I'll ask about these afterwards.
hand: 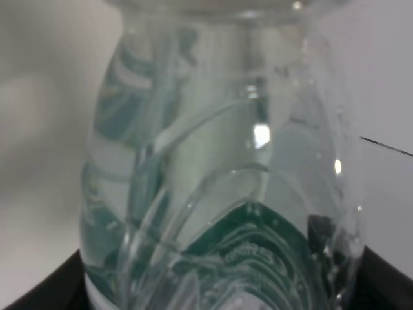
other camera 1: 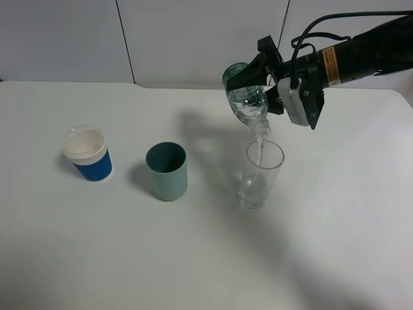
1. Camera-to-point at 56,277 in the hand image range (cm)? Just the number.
9
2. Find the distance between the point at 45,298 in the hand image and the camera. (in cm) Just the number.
8
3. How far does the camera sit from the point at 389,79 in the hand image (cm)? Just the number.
37
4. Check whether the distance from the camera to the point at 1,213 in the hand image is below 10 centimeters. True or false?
False.
